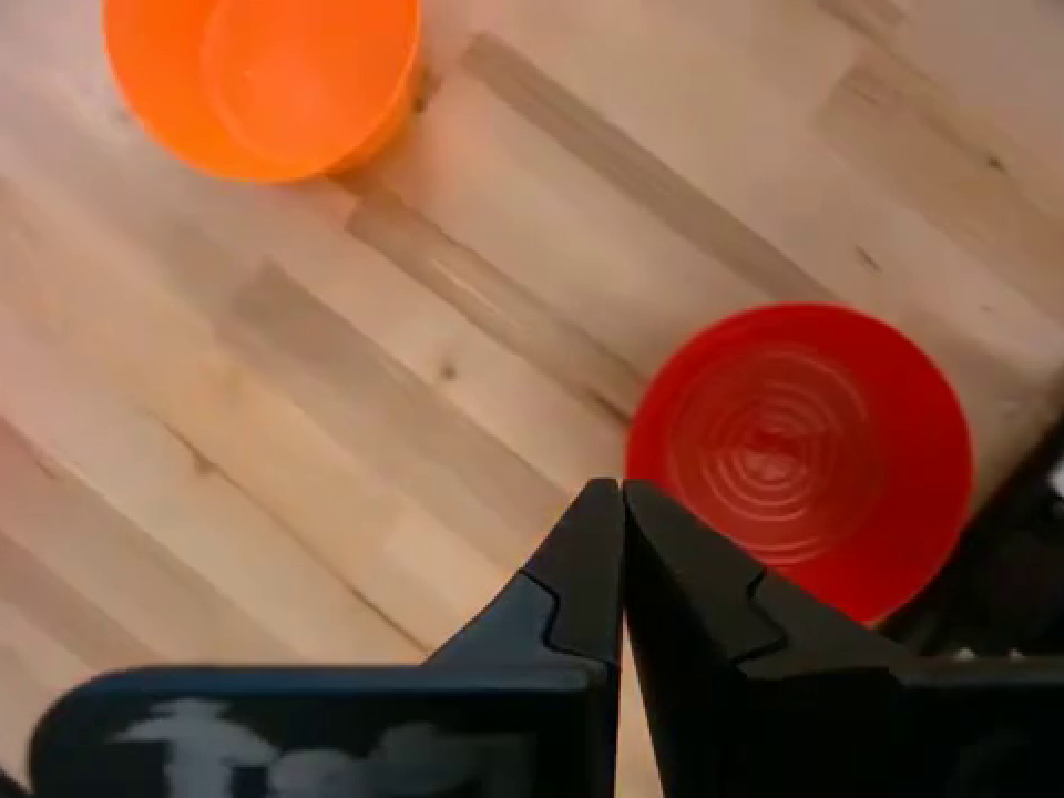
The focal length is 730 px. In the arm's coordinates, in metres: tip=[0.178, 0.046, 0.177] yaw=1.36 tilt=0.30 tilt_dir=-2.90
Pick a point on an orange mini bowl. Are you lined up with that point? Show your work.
Orange mini bowl: at (267, 85)
Where the gripper would land: (654, 403)
Error right in the image ≈ -0.164 m
Error up in the image ≈ 0.131 m
Image right, in the arm's axes = (cos(yaw), sin(yaw)) = (cos(1.36), sin(1.36)) = (0.209, 0.978)
Image up, in the arm's axes = (-sin(yaw), cos(yaw)) = (-0.978, 0.209)
Move = error right * image right + error up * image up = -0.164 * (0.209, 0.978) + 0.131 * (-0.978, 0.209) = (-0.162, -0.133) m
Target = tip + move = (0.178, 0.046) + (-0.162, -0.133) = (0.016, -0.087) m
Length of the move = sqrt((-0.162)^2 + (-0.133)^2) = 0.210 m
Lined up (within 0.02 m)? 0.210 >= 0.02, so no
